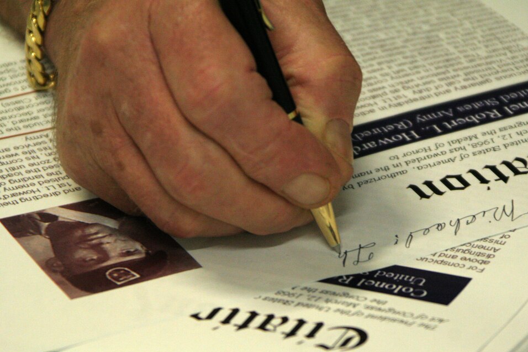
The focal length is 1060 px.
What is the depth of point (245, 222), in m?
0.36
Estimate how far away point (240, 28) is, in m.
0.34
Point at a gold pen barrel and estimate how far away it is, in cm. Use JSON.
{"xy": [327, 225], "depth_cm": 36.6}
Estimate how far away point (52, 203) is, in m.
0.39
